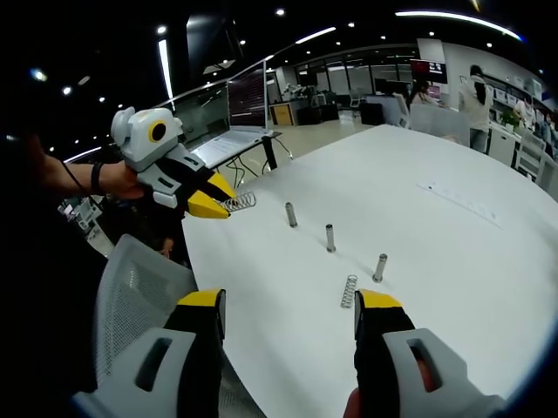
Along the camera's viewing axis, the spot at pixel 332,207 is 0.418 metres out.
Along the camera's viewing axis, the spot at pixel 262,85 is 0.449 metres out.
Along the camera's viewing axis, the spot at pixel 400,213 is 0.348 metres out.
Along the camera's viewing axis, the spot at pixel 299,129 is 4.502 metres out.
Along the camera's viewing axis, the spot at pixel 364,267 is 0.275 metres out.
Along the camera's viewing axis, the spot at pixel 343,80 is 4.323 metres out.
